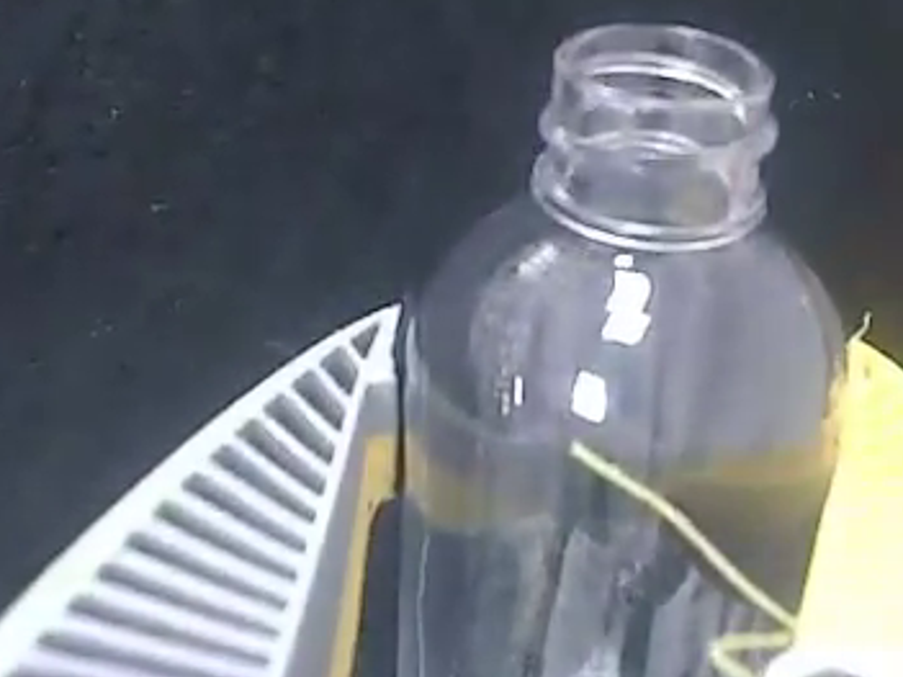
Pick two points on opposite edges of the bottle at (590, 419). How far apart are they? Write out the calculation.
Actual size ≈ 4.2 cm
Edge pixels: (404, 416), (831, 423)
Apparent size = sqrt((831 - 404)^2 + (423 - 416)^2) = 427 px
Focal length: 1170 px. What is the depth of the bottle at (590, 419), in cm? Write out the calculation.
Distance = focal length * actual size / apparent size = 1170 * 4.2 / 427 = 11.5 cm
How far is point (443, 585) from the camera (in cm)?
11.8
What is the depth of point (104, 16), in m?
0.216
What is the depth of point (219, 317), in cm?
20.1
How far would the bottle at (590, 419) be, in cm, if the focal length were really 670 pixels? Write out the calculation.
Distance = focal length * actual size / apparent size = 670 * 4.2 / 427 = 6.6 cm
